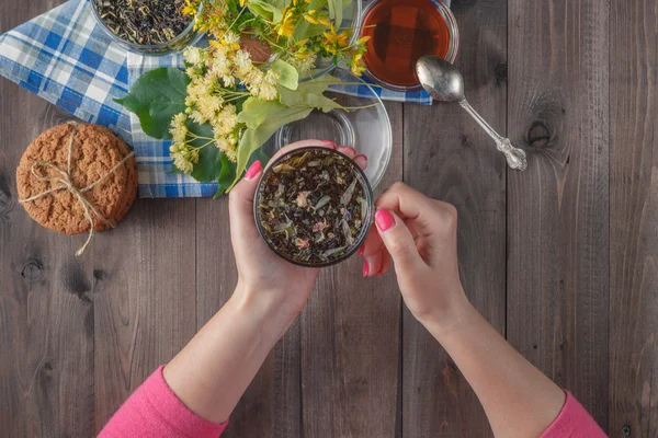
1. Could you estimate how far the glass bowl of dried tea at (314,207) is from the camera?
I'd say 602 mm.
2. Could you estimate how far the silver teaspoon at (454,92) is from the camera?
I'd say 694 mm.
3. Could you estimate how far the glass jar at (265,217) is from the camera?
I'd say 603 mm.
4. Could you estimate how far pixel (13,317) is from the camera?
I'd say 750 mm.
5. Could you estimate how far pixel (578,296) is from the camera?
I'd say 742 mm.
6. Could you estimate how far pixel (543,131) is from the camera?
I'd say 735 mm.
